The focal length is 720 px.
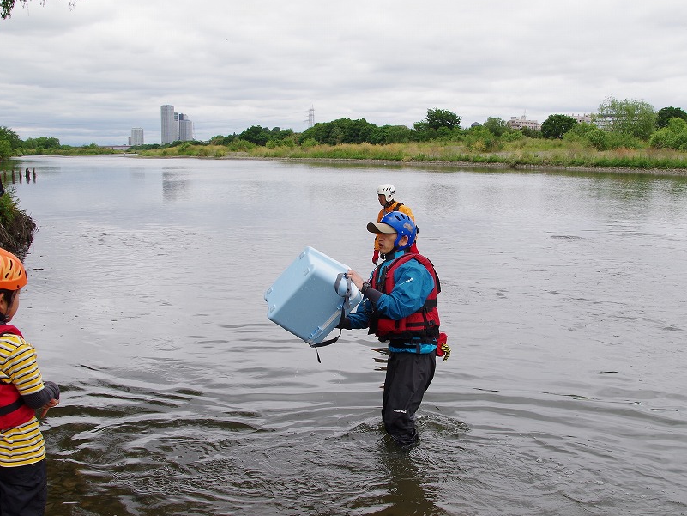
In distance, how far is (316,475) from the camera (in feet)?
18.9

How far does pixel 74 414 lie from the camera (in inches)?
271

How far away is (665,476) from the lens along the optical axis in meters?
5.87

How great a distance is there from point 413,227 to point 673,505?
2.94 metres

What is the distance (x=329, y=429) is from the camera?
6696mm

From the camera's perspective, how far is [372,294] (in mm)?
5356

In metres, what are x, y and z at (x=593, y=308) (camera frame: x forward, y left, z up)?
(11.84, -4.20, -0.85)

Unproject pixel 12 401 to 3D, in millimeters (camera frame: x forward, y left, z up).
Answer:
(3602, 1609, -699)

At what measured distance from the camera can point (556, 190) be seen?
41373 millimetres

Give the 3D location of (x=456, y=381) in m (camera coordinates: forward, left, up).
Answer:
(8.12, -1.29, -1.41)

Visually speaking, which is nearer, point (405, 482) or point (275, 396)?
point (405, 482)

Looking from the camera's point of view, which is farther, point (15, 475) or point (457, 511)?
point (457, 511)

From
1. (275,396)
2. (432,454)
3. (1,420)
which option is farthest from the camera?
(275,396)

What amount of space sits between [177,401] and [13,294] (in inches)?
153

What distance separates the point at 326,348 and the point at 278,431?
9.01 feet

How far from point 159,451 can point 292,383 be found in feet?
6.84

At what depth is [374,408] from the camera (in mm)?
7232

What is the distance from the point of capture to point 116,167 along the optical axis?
268 ft

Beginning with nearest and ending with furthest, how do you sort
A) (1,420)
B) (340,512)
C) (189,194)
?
(1,420) < (340,512) < (189,194)

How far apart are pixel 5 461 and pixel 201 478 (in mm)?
2301

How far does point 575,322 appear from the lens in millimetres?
10914

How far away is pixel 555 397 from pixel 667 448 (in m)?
1.44

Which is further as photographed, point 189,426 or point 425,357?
point 189,426
